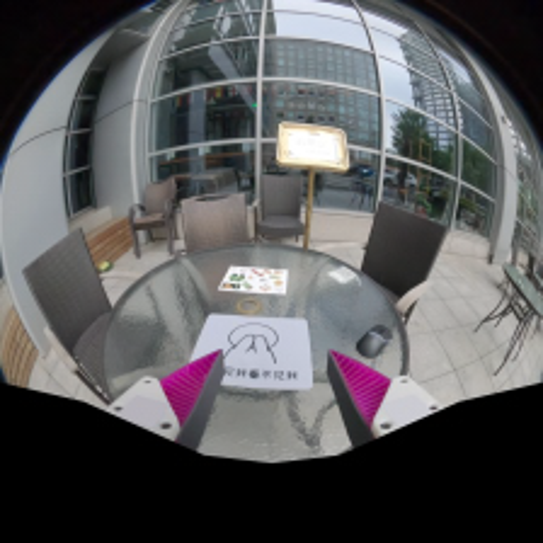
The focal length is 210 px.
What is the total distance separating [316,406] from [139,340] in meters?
0.46

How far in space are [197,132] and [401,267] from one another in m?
3.28

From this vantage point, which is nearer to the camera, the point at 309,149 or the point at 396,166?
the point at 309,149

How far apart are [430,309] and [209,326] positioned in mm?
2138

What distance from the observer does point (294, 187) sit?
2585mm

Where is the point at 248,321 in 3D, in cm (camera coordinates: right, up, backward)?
(-6.3, -13.4, -55.2)

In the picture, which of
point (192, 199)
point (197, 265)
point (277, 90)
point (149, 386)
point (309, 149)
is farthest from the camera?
point (277, 90)

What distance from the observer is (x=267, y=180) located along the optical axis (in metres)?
2.49

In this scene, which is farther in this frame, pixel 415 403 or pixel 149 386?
pixel 149 386

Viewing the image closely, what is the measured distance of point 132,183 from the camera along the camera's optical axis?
2.47 meters

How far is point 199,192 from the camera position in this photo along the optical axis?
10.227 ft

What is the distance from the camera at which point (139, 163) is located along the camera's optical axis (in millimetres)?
2481

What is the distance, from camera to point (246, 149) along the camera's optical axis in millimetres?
2720

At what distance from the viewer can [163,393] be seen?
8.3cm

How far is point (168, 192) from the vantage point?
269.6 cm

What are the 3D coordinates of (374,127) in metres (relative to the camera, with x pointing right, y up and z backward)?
(1.490, 2.086, -2.265)

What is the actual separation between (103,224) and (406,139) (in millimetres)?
4922

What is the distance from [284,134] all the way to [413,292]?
1113 mm

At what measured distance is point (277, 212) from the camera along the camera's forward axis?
8.812ft

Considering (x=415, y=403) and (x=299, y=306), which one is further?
(x=299, y=306)

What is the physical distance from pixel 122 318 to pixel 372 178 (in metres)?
3.37

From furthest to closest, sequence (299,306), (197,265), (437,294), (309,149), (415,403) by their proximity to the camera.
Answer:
1. (437,294)
2. (309,149)
3. (197,265)
4. (299,306)
5. (415,403)

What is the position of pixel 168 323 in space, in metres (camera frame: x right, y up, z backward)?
(-0.289, -0.147, -0.530)
